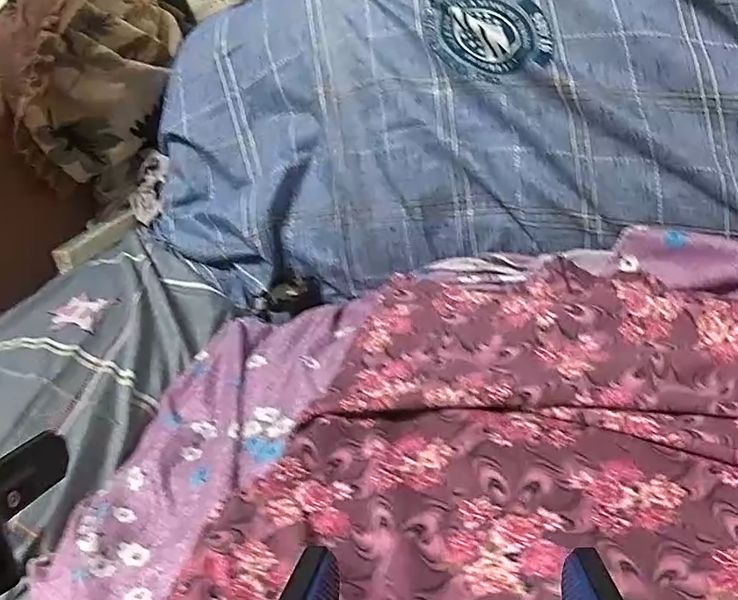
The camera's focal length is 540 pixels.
**Which has more distance from the camera: point [294, 124] or point [605, 193]?**
point [294, 124]

**Does point [434, 61] lie beyond 20cm of the camera?**
yes

**Estimate the distance from the camera to point [107, 440].**
47.8cm

**Let me know the depth of point [306, 34].**
64.6cm

